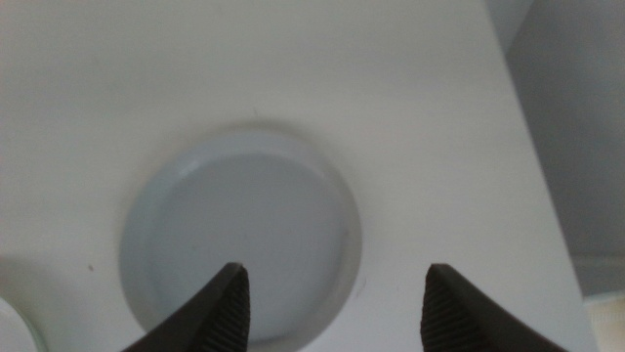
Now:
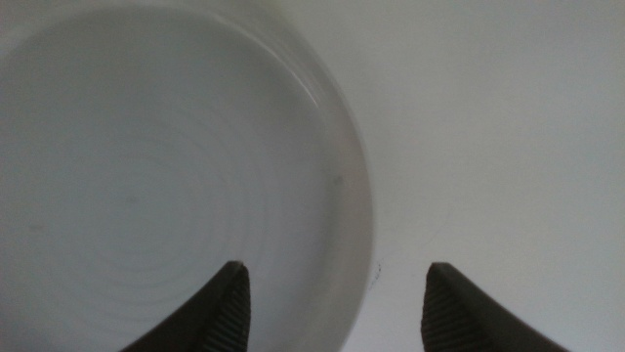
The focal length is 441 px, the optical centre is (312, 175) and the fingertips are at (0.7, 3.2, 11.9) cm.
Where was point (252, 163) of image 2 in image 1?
[305, 223]
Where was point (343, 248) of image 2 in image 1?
[346, 269]
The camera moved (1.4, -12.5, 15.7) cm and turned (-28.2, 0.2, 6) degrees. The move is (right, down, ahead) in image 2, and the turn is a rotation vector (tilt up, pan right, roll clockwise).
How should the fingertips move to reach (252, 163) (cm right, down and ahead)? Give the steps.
In image 1: (305, 223)
Lens distortion: small
Corrected for the turn = (305, 223) rotated by (28.2, -0.2, -6) degrees = (296, -2)
Parallax in y = -2 − 163 = -165 px
Pixels from centre = -2 − 175 = -177 px
Depth = (focal length × move down − pixels from centre × move ahead) ÷ parallax = (441 × (-12.5) − (-177) × 15.7) ÷ (-165) = (-5512.5 − (-2778.9)) ÷ (-165) = -2733.6 ÷ (-165) = 16.6 cm
Right of the camera = (x − centre x) × depth ÷ focal length = (252 − 312) × 16.6 ÷ 441 = -2.3 cm
Down from the camera = (y − centre y) × depth ÷ focal length = (163 − 175) × 16.6 ÷ 441 = -0.5 cm
Offset = (right, down, depth) − fingertips = (-2.3, -0.5, 16.6) − (0.7, 3.2, 11.9) = (-3.0, -3.7, 4.7) cm
Would closing now pinch that exact spot? no
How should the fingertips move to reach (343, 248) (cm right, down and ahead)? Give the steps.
In image 1: (346, 269)
Lens distortion: small
Corrected for the turn = (346, 269) rotated by (28.2, -0.2, -6) degrees = (343, 43)
Parallax in y = 43 − 248 = -205 px
Pixels from centre = 43 − 175 = -132 px
Depth = (focal length × move down − pixels from centre × move ahead) ÷ parallax = (441 × (-12.5) − (-132) × 15.7) ÷ (-205) = (-5512.5 − (-2072.4)) ÷ (-205) = -3440.1 ÷ (-205) = 16.8 cm
Right of the camera = (x − centre x) × depth ÷ focal length = (343 − 312) × 16.8 ÷ 441 = 1.2 cm
Down from the camera = (y − centre y) × depth ÷ focal length = (248 − 175) × 16.8 ÷ 441 = 2.8 cm
Offset = (right, down, depth) − fingertips = (1.2, 2.8, 16.8) − (0.7, 3.2, 11.9) = (0.5, -0.4, 4.9) cm
Would closing now pinch that exact spot? no
